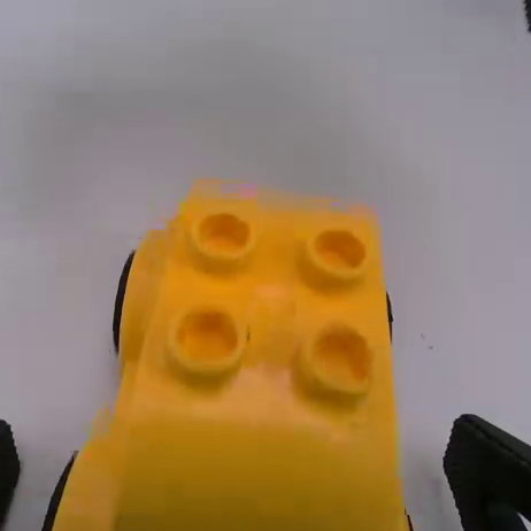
<question>Hey, is the car at x=267, y=460 within 2 centimeters of your fingertips right now?</question>
<answer>Nope.</answer>
